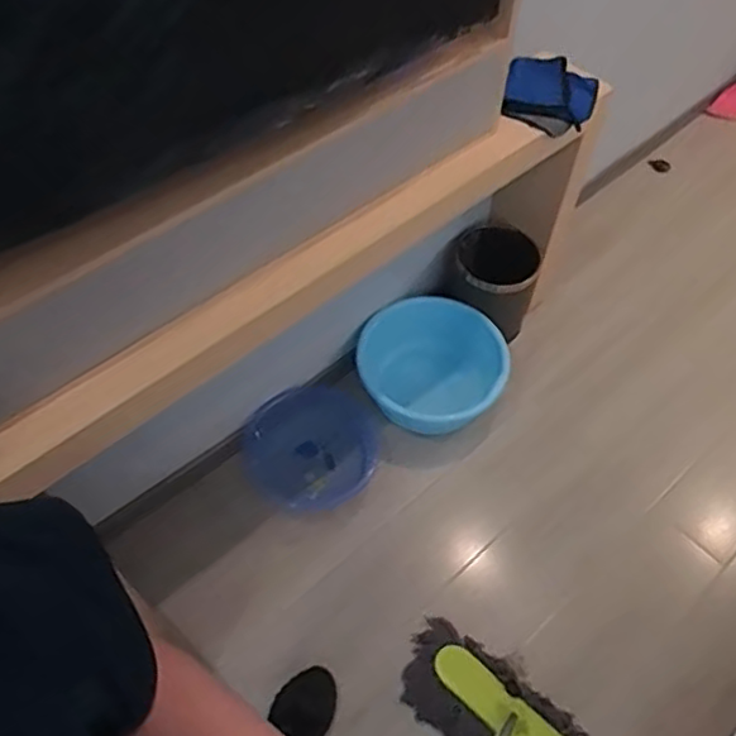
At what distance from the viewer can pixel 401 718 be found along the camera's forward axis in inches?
57.10

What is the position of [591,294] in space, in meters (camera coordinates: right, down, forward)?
(0.629, -0.209, 2.027)

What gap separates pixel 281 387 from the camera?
1735mm

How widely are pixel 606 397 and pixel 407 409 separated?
52.3 centimetres

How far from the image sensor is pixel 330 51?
1176 millimetres

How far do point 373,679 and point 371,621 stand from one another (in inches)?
4.58

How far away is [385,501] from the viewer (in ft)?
5.610

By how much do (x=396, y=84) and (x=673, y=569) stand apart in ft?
4.005

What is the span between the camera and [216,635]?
1543 millimetres

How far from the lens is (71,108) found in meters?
0.885

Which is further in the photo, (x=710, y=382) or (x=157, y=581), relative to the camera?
(x=710, y=382)

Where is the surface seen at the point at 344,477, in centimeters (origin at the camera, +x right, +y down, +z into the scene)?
(-5.7, 26.4, 173.8)

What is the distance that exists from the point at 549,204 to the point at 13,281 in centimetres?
122.7

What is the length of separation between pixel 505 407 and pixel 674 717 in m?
0.770

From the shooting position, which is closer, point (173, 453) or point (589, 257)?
point (173, 453)

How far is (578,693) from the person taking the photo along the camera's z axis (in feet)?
4.940

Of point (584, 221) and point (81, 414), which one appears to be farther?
point (584, 221)

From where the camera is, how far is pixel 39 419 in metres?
1.070

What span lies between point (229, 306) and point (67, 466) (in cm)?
34.5

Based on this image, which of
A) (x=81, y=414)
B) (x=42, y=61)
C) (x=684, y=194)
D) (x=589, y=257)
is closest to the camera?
(x=42, y=61)

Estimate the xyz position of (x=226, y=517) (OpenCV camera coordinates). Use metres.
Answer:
(-0.329, 0.350, 1.677)

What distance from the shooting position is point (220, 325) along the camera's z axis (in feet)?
3.736

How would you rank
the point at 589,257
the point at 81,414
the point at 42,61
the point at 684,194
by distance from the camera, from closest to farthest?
the point at 42,61 → the point at 81,414 → the point at 589,257 → the point at 684,194
